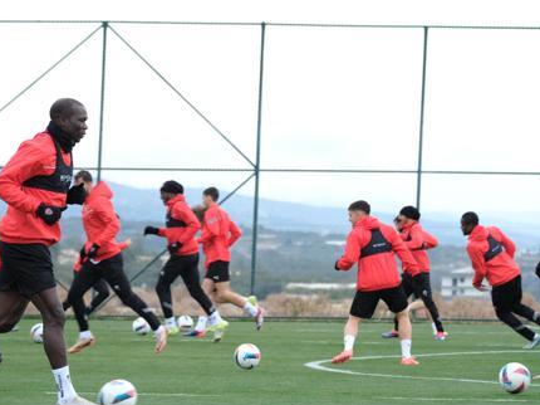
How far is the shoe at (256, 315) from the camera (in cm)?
4560.0
